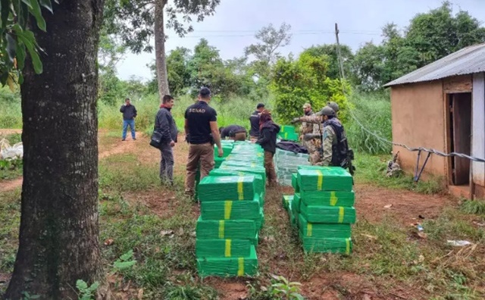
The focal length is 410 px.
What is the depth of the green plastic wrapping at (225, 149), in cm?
706.2
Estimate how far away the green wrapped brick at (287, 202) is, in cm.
614.6
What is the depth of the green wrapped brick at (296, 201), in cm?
506.4
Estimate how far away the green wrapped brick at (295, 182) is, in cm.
537.9
